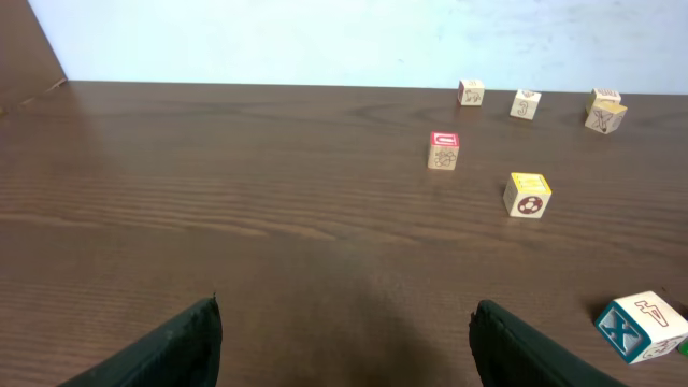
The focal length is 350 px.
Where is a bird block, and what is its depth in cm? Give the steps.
Pixel: (643, 328)
Endpoints: (615, 350), (666, 304)
Apparent size = sqrt((666 - 615)^2 + (350 - 304)^2) = 69 px
Real size ≈ 4.2 cm
Distance = focal length * real size / apparent size = 350 * 4.2 / 69 = 21.3 cm
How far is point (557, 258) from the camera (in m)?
0.286
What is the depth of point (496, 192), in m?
0.354
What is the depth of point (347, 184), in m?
0.367
